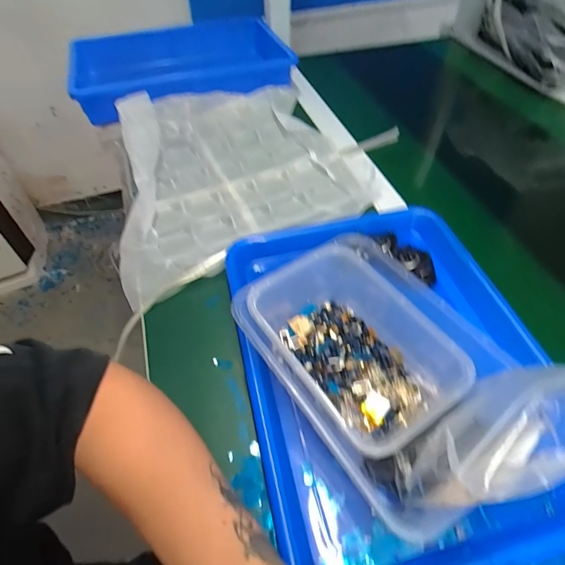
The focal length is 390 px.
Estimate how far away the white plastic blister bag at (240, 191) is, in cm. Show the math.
Opposite edges: (130, 200), (373, 198)
Real span: about 33.7 cm
Span in pixels = sqrt((373 - 130)^2 + (200 - 198)^2) = 243 px
Distance from the camera = focal length * real span / span in pixels = 390 * 33.7 / 243 = 54.1 cm
